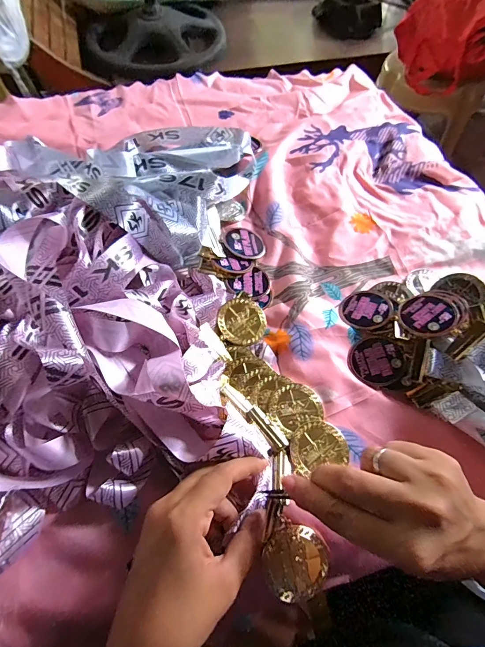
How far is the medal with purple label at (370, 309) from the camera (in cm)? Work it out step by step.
Edges: (339, 311), (394, 311)
True size ≈ 5.8 cm
Apparent size = 394 - 339 = 55 px
Focal length ≈ 340 px
Distance from the camera = focal length · true size / apparent size = 340 · 5.8 / 55 = 35.9 cm
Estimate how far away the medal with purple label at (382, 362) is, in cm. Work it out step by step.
Edges: (347, 362), (410, 362)
True size ≈ 6.1 cm
Apparent size = 410 - 347 = 63 px
Distance from the camera = focal length · true size / apparent size = 340 · 6.1 / 63 = 32.9 cm
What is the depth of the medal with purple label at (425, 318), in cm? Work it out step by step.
Edges: (398, 316), (460, 315)
True size ≈ 6.0 cm
Apparent size = √((460 - 398)² + (316 - 315)²) = 62 px
Distance from the camera = focal length · true size / apparent size = 340 · 6.0 / 62 = 32.9 cm
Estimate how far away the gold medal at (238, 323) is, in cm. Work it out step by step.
Edges: (241, 294), (241, 346)
True size ≈ 5.4 cm
Apparent size = 346 - 294 = 52 px
Distance from the camera = focal length · true size / apparent size = 340 · 5.4 / 52 = 35.3 cm
